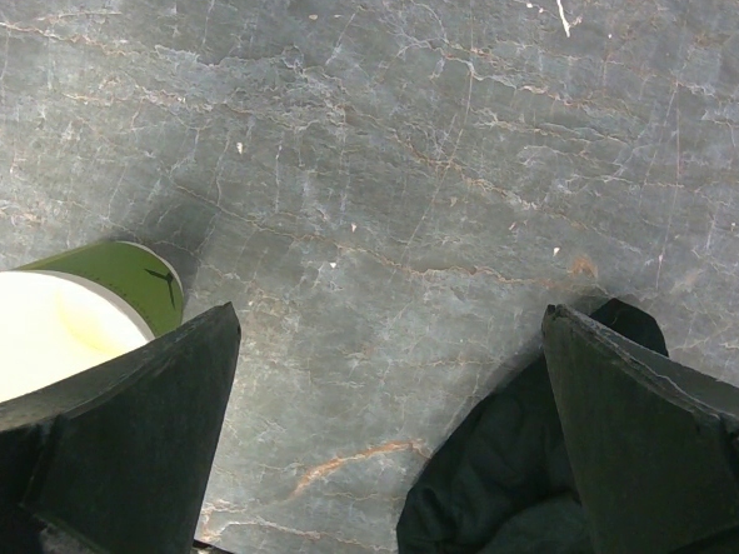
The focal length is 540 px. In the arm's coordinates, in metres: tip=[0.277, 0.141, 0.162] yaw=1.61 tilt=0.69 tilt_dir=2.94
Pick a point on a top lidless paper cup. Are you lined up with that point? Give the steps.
Top lidless paper cup: at (16, 328)
Spot straight below the gripper: (337, 224)
Error right in the picture: about -0.127 m
Error up in the picture: about -0.021 m
Picture right, in the arm's axes = (cos(yaw), sin(yaw)) = (cos(1.61), sin(1.61)) = (-0.039, 0.999)
Picture up, in the arm's axes = (-sin(yaw), cos(yaw)) = (-0.999, -0.039)
Move = error right * picture right + error up * picture up = -0.127 * (-0.039, 0.999) + (-0.021) * (-0.999, -0.039) = (0.026, -0.126) m
Target = tip + move = (0.277, 0.141) + (0.026, -0.126) = (0.303, 0.015) m
Length of the move = sqrt(0.026^2 + (-0.126)^2) = 0.129 m
Lined up (within 0.02 m)? 0.129 >= 0.02, so no
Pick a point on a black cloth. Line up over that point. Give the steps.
Black cloth: at (492, 503)
Spot straight below the gripper: (337, 224)
Error right in the picture: about 0.083 m
Error up in the picture: about -0.159 m
Picture right, in the arm's axes = (cos(yaw), sin(yaw)) = (cos(1.61), sin(1.61)) = (-0.039, 0.999)
Picture up, in the arm's axes = (-sin(yaw), cos(yaw)) = (-0.999, -0.039)
Move = error right * picture right + error up * picture up = 0.083 * (-0.039, 0.999) + (-0.159) * (-0.999, -0.039) = (0.156, 0.089) m
Target = tip + move = (0.277, 0.141) + (0.156, 0.089) = (0.433, 0.230) m
Length of the move = sqrt(0.156^2 + 0.089^2) = 0.180 m
Already lined up (within 0.02 m)? 0.180 >= 0.02, so no
